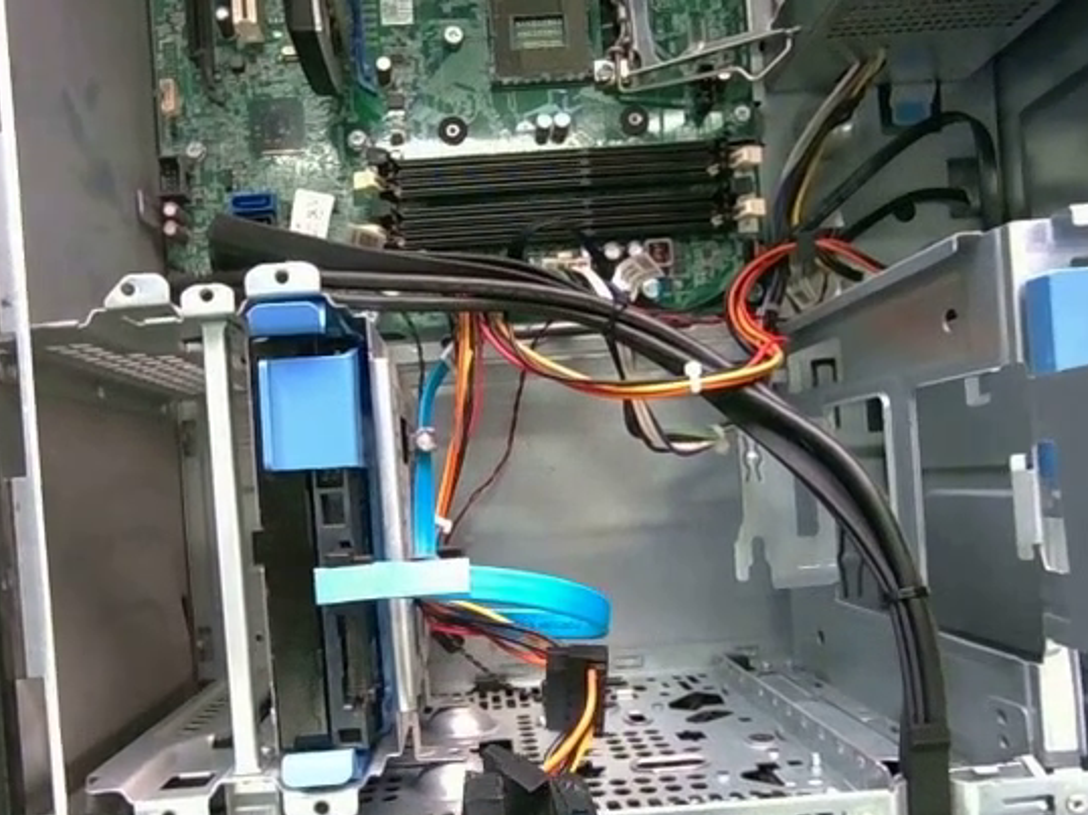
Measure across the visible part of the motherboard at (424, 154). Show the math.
Real size ~ 23.5 cm
Endpoints: (162, 154), (751, 154)
Size in pixels = 751 - 162 = 589 px
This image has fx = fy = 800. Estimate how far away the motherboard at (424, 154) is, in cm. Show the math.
Distance from the camera = focal length * real size / size in pixels = 800 * 23.5 / 589 = 31.9 cm
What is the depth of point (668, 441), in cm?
29.5
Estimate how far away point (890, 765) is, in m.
0.229
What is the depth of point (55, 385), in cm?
23.4
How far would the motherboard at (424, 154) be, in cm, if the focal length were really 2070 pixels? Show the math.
Distance from the camera = focal length * real size / size in pixels = 2070 * 23.5 / 589 = 82.6 cm
